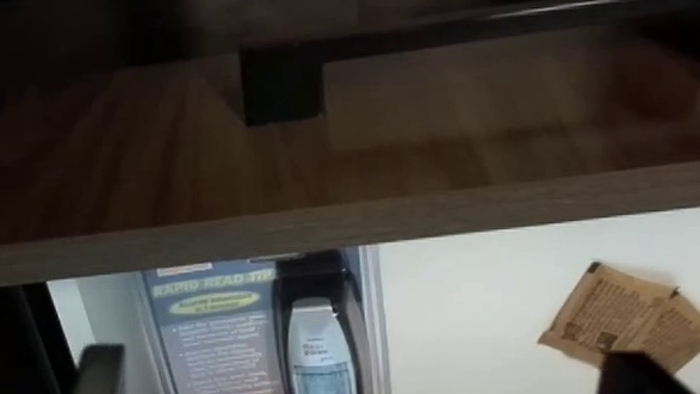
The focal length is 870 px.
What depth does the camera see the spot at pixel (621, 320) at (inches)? 19.3 inches.
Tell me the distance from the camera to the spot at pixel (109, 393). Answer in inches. 5.1 inches.
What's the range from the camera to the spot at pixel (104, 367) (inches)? 5.4 inches.
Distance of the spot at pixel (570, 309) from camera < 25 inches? Yep.
